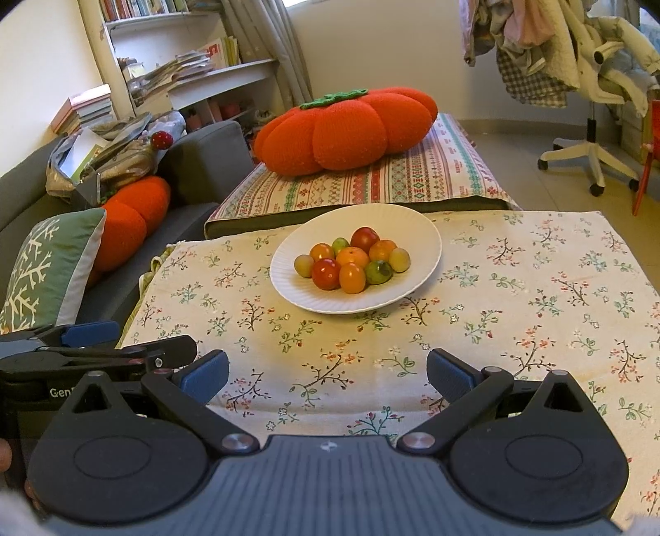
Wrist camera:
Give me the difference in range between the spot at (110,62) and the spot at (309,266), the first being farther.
Around 49.3 cm deeper.
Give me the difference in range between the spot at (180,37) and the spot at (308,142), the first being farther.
Around 83.7 cm deeper.
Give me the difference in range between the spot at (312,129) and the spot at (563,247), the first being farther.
Around 13.1 cm deeper.
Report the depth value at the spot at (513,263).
33.8 cm.
